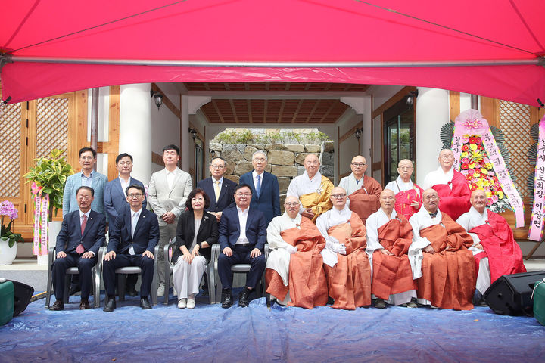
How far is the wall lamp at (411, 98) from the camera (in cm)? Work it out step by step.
Endpoints: (411, 90), (411, 105)
Real size ≈ 22.6 cm
Apparent size = 105 - 90 = 15 px
Focal length ≈ 480 px
Depth = focal length * real size / apparent size = 480 * 22.6 / 15 = 723.2 cm
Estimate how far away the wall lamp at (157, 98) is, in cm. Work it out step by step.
Endpoints: (152, 88), (160, 106)
Real size ≈ 30.5 cm
Apparent size = sqrt((160 - 152)^2 + (106 - 88)^2) = 20 px
Depth = focal length * real size / apparent size = 480 * 30.5 / 20 = 732.0 cm
